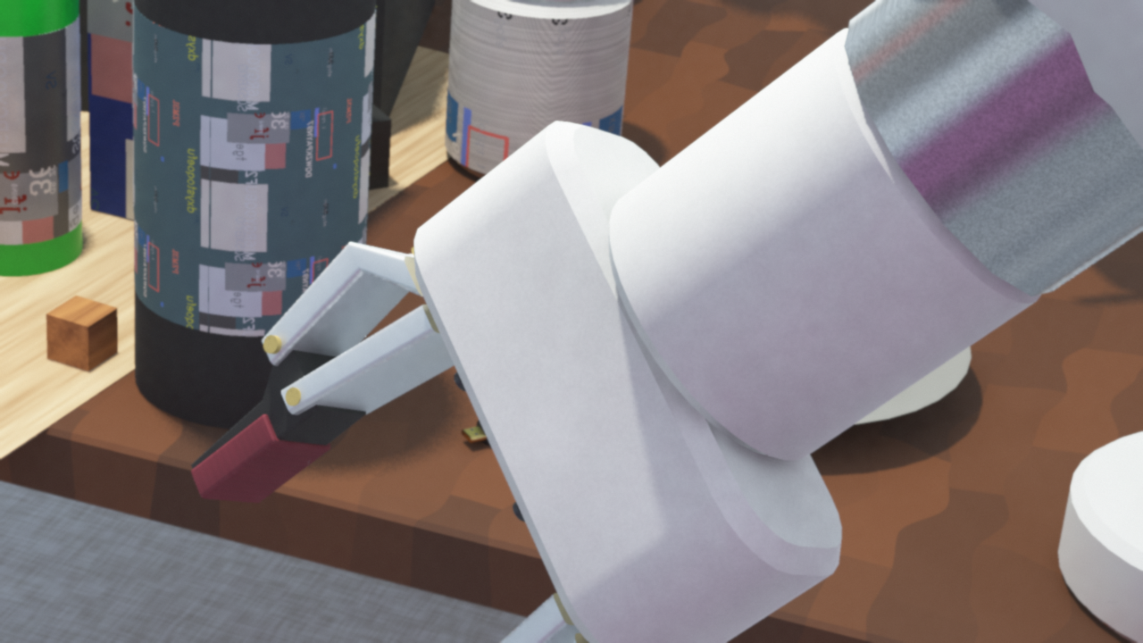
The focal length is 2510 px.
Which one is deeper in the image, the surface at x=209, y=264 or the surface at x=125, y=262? I think the surface at x=125, y=262.
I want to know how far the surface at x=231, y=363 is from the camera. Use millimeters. 934 mm from the camera.
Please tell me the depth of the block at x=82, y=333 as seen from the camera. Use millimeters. 972 mm, roughly.
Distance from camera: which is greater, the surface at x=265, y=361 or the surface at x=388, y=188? The surface at x=388, y=188.
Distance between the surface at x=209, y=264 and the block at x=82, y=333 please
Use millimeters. approx 83 mm
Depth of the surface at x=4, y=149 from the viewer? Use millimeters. The surface at x=4, y=149 sits about 1019 mm away.
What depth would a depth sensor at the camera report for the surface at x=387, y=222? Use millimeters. The depth is 1123 mm.
